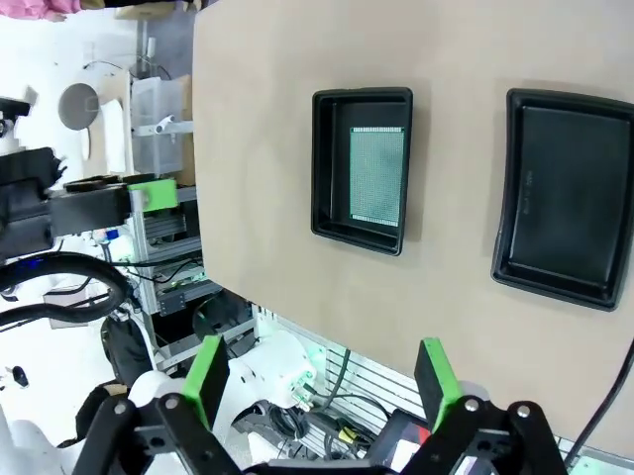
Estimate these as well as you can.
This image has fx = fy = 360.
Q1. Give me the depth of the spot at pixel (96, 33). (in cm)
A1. 226.2 centimeters.

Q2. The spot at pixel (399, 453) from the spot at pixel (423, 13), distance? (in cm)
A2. 72.3 centimeters.

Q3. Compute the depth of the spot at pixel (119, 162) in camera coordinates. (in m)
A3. 1.432 meters.

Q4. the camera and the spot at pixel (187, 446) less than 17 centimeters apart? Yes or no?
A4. Yes.

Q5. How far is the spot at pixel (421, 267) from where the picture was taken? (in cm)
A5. 41.7 centimeters.

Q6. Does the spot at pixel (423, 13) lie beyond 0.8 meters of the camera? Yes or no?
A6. No.

